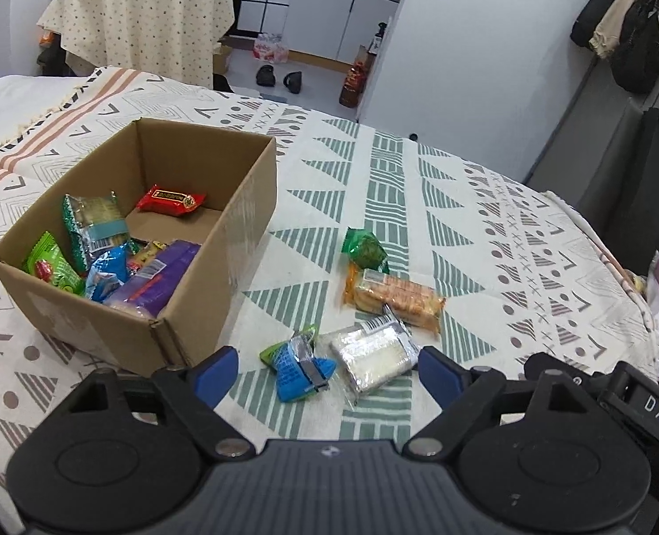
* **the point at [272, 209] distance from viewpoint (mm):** 298
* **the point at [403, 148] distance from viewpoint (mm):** 557
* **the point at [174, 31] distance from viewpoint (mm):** 594
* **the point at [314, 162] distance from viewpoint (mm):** 456
